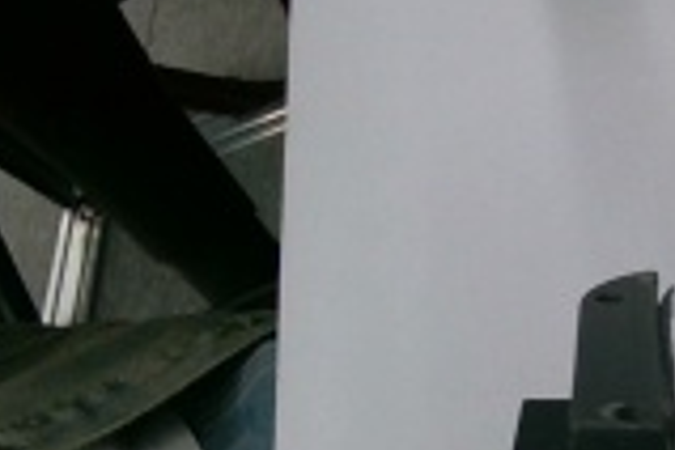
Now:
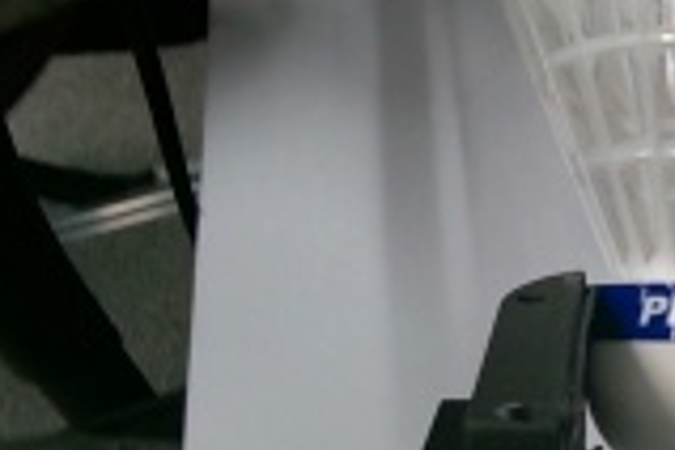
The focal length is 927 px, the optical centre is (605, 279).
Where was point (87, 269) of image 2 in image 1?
[250, 178]
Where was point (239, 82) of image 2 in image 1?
out of view
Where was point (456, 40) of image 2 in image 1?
out of view
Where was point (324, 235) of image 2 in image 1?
out of view
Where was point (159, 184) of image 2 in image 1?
hidden
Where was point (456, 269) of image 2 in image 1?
out of view
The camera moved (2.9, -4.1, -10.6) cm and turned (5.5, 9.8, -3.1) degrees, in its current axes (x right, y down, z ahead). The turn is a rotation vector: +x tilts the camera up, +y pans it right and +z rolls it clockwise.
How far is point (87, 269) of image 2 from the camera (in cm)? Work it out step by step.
Same point in image 1: (250, 178)
Lens distortion: small
Without the rotation = (250, 178) rotated by (-5.5, -9.8, 3.1) degrees = (61, 238)
Parallax in y = 238 - 269 = -31 px
Pixels from centre = 238 - 279 = -41 px
Depth = (focal length * move down - pixels from centre * move ahead) / parallax = (927 * (-4.1) - (-41) * (-10.6)) / (-31) = (-3800.7 - 434.6) / (-31) = -4235.3 / (-31) = 136.6 cm
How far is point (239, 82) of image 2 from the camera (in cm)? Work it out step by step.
Same point in image 1: out of view, so can't triangulate
Depth ~ 38.1 cm
